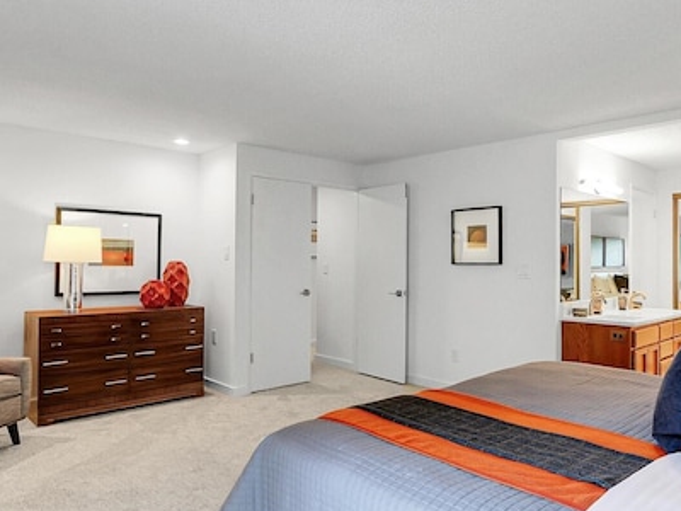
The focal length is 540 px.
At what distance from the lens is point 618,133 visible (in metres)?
4.05

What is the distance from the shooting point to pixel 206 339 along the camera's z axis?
5257mm

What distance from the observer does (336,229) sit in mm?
6414

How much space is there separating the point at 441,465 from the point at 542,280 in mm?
3233

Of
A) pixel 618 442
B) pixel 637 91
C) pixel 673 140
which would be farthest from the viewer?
pixel 673 140

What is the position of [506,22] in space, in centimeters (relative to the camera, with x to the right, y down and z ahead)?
(73, -103, 233)

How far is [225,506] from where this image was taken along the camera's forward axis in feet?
6.13

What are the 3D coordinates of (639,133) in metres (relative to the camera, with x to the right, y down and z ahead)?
(2.34, -0.96, 4.18)

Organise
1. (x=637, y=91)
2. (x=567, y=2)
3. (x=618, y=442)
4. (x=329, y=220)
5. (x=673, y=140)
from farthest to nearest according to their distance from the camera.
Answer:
(x=329, y=220), (x=673, y=140), (x=637, y=91), (x=567, y=2), (x=618, y=442)

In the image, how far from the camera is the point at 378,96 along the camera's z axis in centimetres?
344

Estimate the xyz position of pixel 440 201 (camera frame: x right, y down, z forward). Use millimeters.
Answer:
(967, -528, 5222)

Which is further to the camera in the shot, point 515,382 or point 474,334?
point 474,334

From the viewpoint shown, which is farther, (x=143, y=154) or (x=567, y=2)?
(x=143, y=154)

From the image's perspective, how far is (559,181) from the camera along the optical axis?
14.2ft

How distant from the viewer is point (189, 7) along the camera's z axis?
2224 millimetres

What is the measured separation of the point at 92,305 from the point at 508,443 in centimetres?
409

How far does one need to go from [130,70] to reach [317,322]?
14.0ft

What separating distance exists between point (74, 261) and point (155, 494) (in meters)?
2.09

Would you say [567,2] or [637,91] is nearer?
[567,2]

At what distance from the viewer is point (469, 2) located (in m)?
2.15

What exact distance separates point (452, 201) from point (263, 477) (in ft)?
12.3

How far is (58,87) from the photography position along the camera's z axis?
3.30 m

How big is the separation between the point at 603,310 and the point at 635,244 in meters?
1.13
